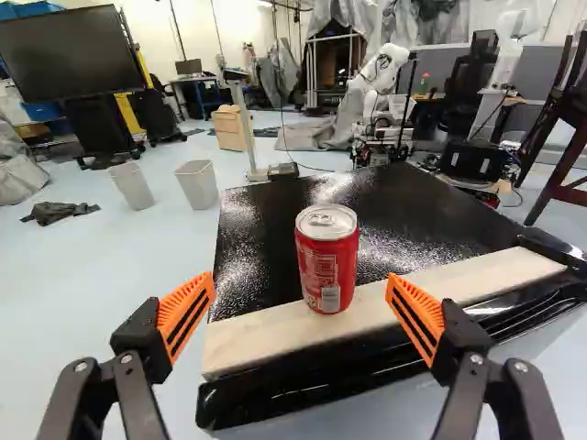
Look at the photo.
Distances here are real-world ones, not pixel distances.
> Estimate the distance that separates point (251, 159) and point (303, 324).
around 2.44 m
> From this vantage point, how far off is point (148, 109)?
around 3.75 m
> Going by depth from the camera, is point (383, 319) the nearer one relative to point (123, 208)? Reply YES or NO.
YES
